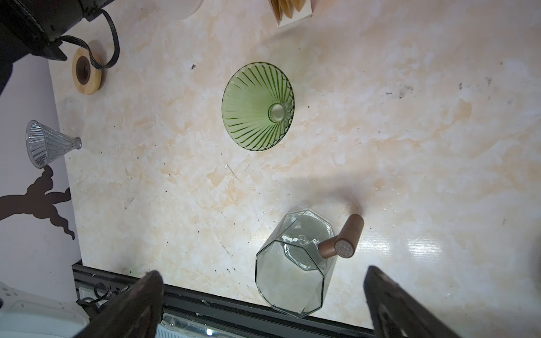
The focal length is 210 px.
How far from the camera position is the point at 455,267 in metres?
0.251

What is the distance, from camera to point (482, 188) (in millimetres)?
232

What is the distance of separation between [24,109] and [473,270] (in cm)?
102.4

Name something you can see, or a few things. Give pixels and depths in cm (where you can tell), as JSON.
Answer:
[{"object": "clear glass dripper", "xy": [49, 143]}, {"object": "green ribbed glass dripper", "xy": [259, 105]}, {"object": "wooden handle", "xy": [349, 234], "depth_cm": 21.7}]

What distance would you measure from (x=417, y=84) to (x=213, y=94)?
0.296m

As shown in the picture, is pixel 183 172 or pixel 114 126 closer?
pixel 183 172

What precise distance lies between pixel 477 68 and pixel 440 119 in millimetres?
55

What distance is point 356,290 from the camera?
300 millimetres

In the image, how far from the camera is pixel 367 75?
0.853ft

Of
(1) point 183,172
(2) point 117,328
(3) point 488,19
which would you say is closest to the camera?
(2) point 117,328

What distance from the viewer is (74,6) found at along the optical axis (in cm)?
19.5

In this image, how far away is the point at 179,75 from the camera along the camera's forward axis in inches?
14.87

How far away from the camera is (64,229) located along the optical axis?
0.629 meters

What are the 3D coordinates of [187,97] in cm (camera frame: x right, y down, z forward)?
(-15.7, -12.7, 37.7)

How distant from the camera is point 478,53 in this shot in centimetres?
21.9

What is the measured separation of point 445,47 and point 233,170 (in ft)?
1.032

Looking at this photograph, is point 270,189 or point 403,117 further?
point 270,189

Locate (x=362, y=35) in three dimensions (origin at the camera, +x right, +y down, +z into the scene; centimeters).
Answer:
(11.5, -15.7, 25.6)
